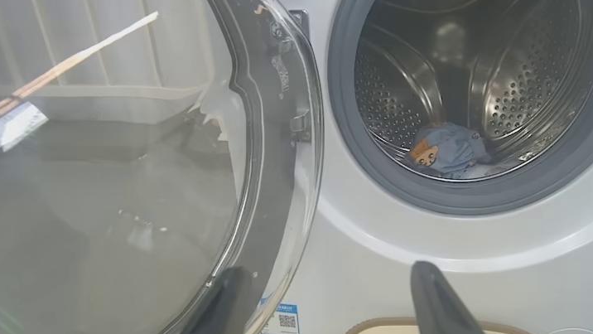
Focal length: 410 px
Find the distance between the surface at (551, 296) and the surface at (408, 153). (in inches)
11.5 in.
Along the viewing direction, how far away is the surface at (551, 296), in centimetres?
49.2 cm.
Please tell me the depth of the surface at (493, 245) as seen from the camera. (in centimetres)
50.3 cm.
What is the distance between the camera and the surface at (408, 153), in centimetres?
64.8 cm.
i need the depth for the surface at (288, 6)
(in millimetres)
442 mm.
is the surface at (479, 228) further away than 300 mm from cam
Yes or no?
Yes.
